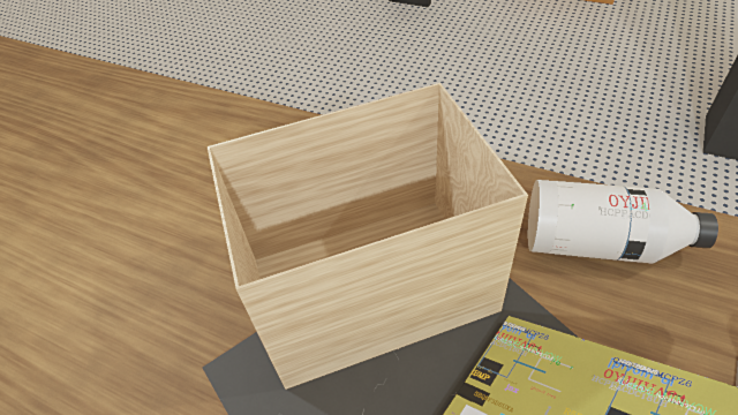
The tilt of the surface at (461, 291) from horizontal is 90°.
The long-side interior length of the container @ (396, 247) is 18.4 centimeters.
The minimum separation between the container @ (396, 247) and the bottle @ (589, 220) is 4.5 centimeters.
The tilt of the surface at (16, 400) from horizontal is 0°.
